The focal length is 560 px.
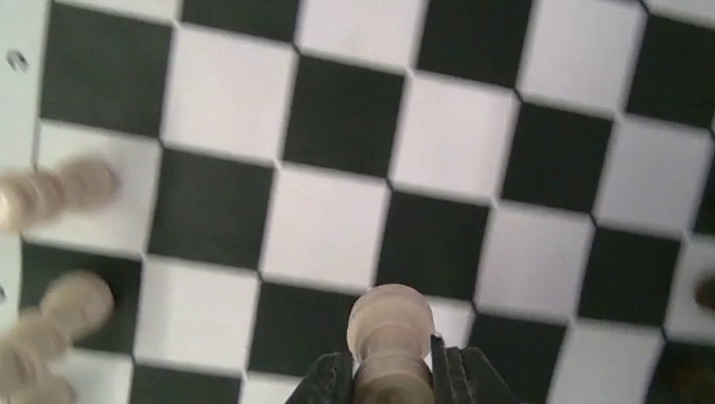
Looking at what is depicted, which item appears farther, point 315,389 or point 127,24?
point 127,24

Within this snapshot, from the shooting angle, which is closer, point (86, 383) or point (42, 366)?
point (42, 366)

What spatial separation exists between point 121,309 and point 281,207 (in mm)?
62

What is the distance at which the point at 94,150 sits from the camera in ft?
0.588

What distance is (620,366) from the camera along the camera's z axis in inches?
8.05

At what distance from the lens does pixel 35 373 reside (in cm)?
14.6

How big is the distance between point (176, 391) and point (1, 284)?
66 mm

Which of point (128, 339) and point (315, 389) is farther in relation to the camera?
point (128, 339)

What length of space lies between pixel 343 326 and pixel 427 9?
4.30 inches

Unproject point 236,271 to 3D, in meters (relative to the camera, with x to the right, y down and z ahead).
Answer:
(-0.040, 0.023, 0.189)

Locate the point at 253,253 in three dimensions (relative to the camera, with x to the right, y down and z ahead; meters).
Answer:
(-0.034, 0.017, 0.188)

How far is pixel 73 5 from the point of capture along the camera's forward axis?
17.1 cm

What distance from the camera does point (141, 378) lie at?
0.195 m

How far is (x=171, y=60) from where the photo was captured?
0.574ft

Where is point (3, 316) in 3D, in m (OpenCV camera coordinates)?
(-0.114, 0.037, 0.188)

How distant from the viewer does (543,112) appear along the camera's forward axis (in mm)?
184

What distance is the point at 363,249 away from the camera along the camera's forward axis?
190 mm

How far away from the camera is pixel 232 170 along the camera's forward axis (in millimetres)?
183

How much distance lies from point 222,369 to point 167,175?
2.70 inches

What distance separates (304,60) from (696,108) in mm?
136

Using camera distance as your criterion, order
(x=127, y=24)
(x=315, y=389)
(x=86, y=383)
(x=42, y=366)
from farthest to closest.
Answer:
1. (x=86, y=383)
2. (x=127, y=24)
3. (x=42, y=366)
4. (x=315, y=389)

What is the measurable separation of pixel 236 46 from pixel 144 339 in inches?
3.99

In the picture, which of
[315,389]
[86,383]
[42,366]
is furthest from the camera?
[86,383]
